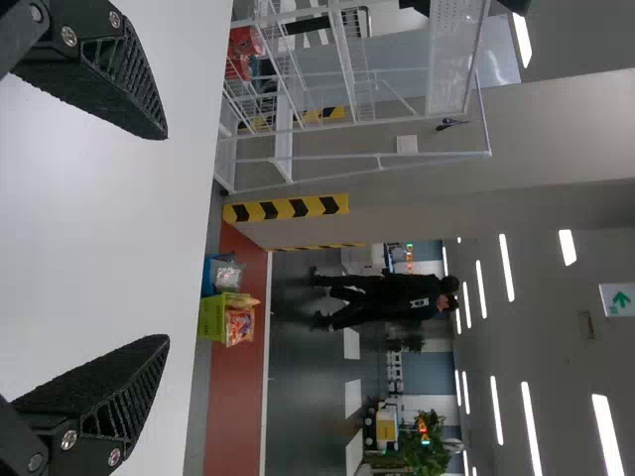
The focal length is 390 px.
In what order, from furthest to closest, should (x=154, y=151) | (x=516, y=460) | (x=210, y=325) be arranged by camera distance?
(x=516, y=460), (x=210, y=325), (x=154, y=151)

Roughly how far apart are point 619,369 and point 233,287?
3101 mm

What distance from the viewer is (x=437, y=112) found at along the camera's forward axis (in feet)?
6.171

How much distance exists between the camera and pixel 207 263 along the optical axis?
2151 mm

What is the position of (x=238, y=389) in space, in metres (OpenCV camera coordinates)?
(-0.538, 0.995, 2.515)

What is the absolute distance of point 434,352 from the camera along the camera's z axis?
41.602 ft

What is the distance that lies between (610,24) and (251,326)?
343.9cm

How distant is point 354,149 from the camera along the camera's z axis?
2.404 meters

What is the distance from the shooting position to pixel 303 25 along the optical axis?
215.7cm

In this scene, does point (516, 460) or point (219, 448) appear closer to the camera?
point (219, 448)

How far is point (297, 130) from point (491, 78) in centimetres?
145.2

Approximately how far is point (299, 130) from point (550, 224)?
6.031ft

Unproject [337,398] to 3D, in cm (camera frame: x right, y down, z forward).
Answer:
(23.1, 237.4, 567.5)

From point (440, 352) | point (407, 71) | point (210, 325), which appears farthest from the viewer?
point (440, 352)

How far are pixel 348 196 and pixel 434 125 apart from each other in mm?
663

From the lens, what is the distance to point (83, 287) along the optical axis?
374 mm

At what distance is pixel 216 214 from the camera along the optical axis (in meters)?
2.407

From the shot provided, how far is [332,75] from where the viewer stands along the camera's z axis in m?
2.491

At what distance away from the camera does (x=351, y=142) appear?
242.3 centimetres

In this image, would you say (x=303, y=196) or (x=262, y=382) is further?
(x=262, y=382)

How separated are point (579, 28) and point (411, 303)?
319.9 cm

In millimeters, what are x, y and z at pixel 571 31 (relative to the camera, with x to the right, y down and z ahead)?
(2317, -1903, 3588)

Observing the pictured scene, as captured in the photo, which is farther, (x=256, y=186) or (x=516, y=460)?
(x=516, y=460)
